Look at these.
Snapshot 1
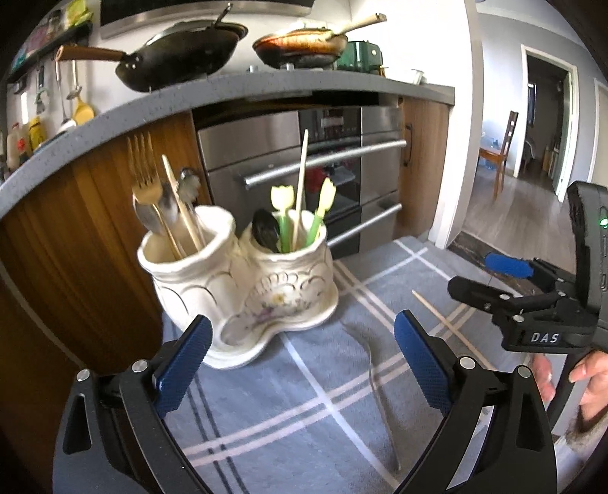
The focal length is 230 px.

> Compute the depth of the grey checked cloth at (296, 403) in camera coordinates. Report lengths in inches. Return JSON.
{"answer_in": 7.8}
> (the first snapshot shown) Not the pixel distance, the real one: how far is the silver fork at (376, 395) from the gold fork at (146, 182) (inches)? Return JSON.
{"answer_in": 11.5}
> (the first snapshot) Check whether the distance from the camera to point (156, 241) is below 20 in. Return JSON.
{"answer": true}
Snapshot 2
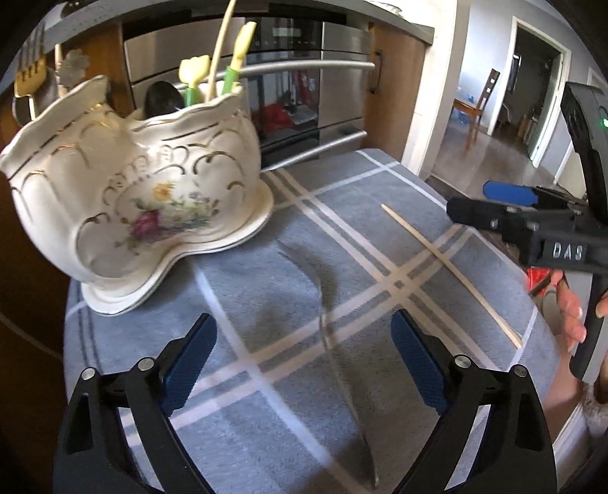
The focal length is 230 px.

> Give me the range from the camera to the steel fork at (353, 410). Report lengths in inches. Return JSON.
{"answer_in": 4.4}
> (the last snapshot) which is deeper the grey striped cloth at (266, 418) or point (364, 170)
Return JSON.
{"answer": "point (364, 170)"}
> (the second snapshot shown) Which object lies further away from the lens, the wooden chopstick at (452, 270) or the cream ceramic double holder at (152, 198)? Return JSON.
{"answer": "wooden chopstick"}
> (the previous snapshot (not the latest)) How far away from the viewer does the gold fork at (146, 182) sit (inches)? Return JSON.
{"answer_in": 6.3}
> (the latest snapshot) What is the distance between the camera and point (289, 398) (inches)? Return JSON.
{"answer_in": 4.6}
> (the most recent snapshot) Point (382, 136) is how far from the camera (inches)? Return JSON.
{"answer_in": 30.7}
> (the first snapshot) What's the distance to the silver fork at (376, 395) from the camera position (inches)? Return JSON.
{"answer_in": 7.7}
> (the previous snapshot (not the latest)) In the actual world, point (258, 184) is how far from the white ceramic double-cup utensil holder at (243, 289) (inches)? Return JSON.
{"answer_in": 10.1}
